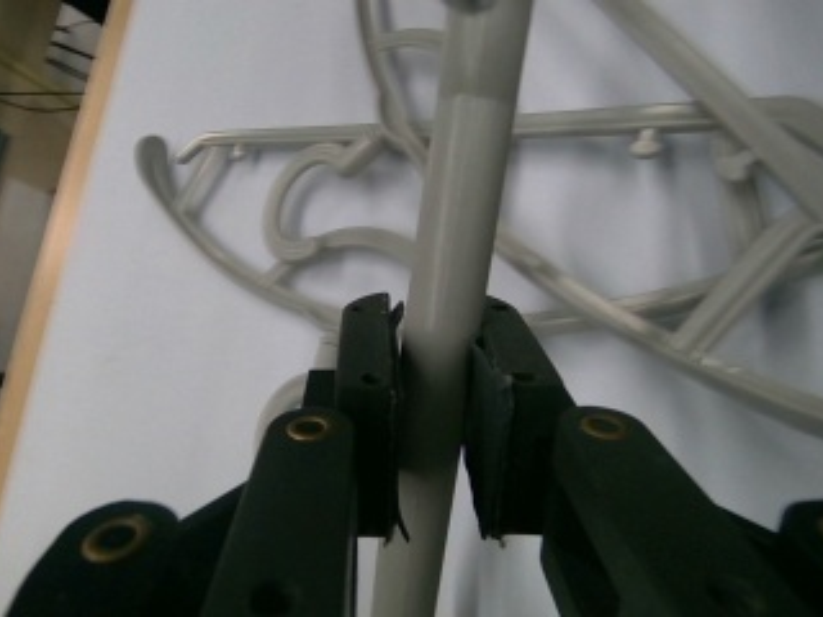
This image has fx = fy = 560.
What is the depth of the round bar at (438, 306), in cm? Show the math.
Real size ≈ 1.2 cm
Edges: (407, 302), (481, 312)
Size in the image = sqrt((481 - 407)^2 + (312 - 302)^2) = 75 px
Distance = focal length * real size / size in the image = 560 * 1.2 / 75 = 9.0 cm
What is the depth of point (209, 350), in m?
0.323
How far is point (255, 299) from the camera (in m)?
0.311
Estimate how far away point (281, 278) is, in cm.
29.7
